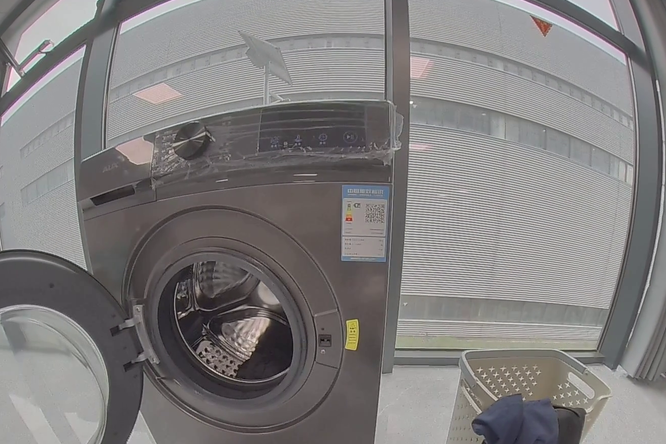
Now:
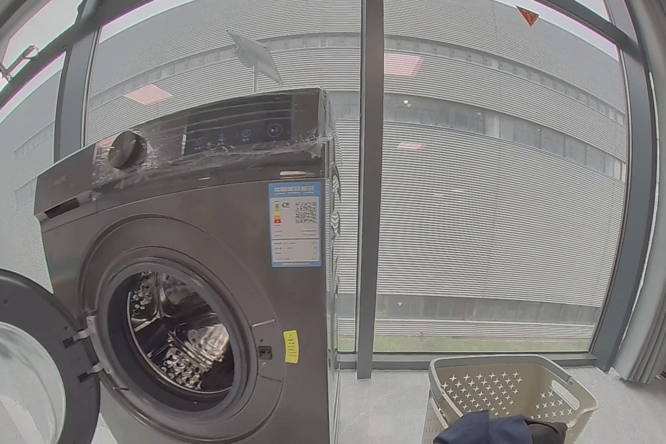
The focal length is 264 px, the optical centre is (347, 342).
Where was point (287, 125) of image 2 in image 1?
[361, 133]
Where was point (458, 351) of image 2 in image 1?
[474, 348]
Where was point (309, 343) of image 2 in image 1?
[368, 331]
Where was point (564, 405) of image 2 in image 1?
[580, 395]
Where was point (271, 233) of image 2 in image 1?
[342, 230]
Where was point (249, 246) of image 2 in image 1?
[319, 241]
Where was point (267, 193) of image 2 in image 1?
[341, 193]
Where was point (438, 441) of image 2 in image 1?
[477, 422]
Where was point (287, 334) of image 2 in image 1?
[349, 323]
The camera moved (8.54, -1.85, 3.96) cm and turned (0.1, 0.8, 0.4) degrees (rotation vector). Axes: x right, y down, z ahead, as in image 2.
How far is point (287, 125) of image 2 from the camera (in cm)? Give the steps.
Same point in image 1: (361, 133)
Lens distortion: too large to triangulate
Depth by eye ~ 25.9 cm
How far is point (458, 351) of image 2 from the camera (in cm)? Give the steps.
Same point in image 1: (474, 348)
Lens distortion: too large to triangulate
Depth by eye ~ 131.4 cm
